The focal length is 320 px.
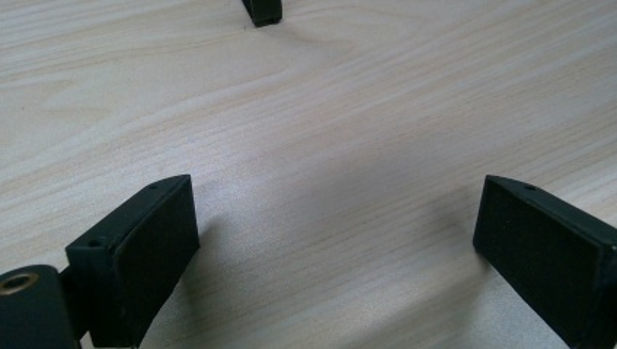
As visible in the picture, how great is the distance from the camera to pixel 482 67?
0.158 meters

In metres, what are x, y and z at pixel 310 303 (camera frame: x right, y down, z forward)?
(0.001, 0.044, 0.107)

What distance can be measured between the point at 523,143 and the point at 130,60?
7.49 inches

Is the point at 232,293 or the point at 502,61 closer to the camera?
the point at 232,293

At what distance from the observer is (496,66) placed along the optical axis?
6.27 inches

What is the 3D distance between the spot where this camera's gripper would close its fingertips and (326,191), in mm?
13

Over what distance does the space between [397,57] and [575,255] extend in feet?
0.407

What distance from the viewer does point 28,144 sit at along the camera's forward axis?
0.442ft

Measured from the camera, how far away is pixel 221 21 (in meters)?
0.172

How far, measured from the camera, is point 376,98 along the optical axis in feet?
0.487

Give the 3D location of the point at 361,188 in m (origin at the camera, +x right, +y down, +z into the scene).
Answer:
(0.021, 0.005, 0.127)

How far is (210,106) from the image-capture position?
145 millimetres

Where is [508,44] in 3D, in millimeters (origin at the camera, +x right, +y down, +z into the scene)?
(106, -69, 166)

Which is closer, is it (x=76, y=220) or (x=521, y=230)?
(x=521, y=230)

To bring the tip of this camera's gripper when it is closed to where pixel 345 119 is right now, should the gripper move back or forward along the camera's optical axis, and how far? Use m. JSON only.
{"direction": "forward", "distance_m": 0.029}

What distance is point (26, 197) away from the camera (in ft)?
0.406

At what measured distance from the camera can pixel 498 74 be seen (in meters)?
0.156

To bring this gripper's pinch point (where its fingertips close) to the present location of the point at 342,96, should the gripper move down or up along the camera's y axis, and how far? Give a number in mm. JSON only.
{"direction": "up", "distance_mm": 44}

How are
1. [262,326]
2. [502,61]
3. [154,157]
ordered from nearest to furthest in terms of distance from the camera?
[262,326] → [154,157] → [502,61]

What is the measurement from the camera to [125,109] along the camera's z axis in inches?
5.66

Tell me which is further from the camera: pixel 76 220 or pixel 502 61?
pixel 502 61

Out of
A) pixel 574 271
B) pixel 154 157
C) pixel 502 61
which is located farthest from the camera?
pixel 502 61

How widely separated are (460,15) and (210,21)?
0.139 metres

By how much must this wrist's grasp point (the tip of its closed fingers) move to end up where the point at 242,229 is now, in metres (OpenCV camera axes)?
(-0.035, 0.013, 0.006)

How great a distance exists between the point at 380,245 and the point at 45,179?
0.446 ft

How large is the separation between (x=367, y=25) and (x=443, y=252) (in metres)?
0.124

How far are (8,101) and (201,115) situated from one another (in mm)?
91
